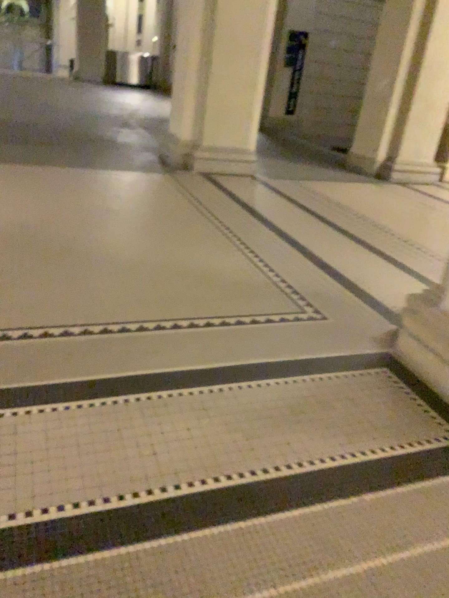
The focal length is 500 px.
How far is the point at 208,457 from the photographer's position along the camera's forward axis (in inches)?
61.2

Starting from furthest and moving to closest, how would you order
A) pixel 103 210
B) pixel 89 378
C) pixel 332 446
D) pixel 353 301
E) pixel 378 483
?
pixel 103 210 → pixel 353 301 → pixel 89 378 → pixel 332 446 → pixel 378 483

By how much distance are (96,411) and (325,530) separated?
2.67ft

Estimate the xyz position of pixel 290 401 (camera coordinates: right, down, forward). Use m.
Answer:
(0.25, 0.41, 1.88)

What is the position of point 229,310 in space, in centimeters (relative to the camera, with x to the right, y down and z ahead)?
(3, 9, 250)

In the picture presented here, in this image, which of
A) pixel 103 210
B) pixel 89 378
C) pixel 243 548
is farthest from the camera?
pixel 103 210

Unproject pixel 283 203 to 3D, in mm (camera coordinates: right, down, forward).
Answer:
(553, -833, 4680)

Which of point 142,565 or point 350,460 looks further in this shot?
point 350,460

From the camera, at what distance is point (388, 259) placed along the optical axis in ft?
11.8

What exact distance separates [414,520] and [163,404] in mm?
868

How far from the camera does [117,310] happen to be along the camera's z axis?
7.71 ft

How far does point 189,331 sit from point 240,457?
2.61ft

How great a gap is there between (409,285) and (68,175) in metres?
3.15

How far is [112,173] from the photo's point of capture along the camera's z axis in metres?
4.89

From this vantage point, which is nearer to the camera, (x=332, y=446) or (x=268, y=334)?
(x=332, y=446)

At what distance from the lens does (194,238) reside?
347cm

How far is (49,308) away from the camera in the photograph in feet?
7.49

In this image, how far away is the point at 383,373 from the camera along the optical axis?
7.04ft

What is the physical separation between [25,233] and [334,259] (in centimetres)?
202

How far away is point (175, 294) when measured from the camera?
8.53 ft

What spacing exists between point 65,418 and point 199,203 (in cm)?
295

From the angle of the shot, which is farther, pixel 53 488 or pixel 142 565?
pixel 53 488

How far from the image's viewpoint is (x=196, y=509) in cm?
138
